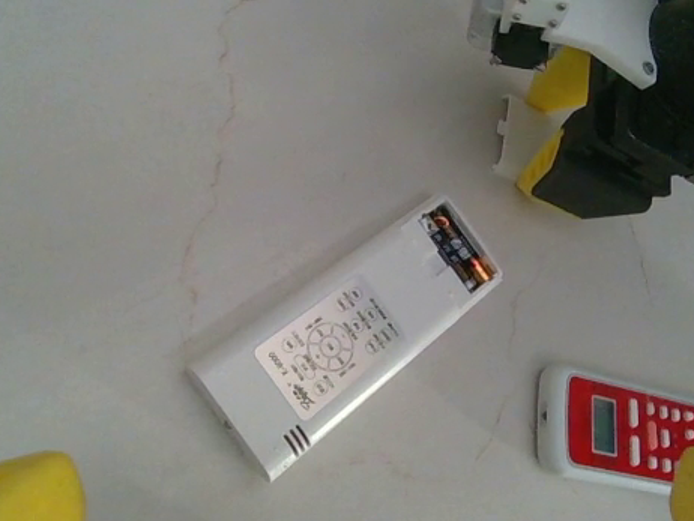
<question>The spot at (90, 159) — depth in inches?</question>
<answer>9.8 inches</answer>
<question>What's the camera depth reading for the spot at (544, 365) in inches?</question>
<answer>12.0 inches</answer>
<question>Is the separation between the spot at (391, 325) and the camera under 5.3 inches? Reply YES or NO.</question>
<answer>NO</answer>
